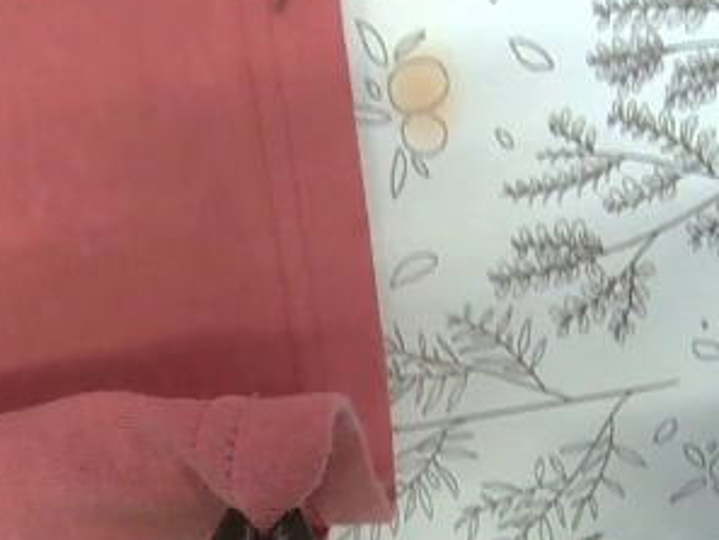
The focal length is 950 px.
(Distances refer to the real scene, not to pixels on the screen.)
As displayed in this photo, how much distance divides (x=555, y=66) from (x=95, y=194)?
10.2 centimetres

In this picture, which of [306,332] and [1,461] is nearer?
[1,461]

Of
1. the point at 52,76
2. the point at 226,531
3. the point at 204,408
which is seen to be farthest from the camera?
the point at 52,76

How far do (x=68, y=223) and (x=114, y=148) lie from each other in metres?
0.020

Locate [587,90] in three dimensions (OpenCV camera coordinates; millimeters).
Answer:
(47, -37, 212)

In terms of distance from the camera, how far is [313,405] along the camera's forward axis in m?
0.166

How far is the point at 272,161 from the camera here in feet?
0.682

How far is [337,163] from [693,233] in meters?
0.079

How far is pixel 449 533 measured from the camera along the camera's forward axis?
22.5 centimetres

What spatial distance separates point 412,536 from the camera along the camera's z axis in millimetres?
225

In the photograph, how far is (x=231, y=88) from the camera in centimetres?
20.5

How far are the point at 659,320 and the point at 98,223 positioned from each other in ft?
0.416

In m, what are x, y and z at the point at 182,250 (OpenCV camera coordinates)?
(-0.039, -0.004, 0.211)

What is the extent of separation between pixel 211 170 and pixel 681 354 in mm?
113

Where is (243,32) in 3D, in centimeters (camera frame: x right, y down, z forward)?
(-2.4, -4.9, 20.4)

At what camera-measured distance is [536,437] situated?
0.730ft

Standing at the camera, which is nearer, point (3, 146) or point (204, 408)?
point (204, 408)

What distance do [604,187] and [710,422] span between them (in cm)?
6.0

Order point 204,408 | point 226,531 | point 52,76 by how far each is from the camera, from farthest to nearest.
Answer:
1. point 52,76
2. point 204,408
3. point 226,531

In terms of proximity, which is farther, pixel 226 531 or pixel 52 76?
pixel 52 76

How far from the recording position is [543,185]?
0.214 metres

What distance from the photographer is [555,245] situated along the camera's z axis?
0.216 m

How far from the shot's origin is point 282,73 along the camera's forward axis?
0.205 meters
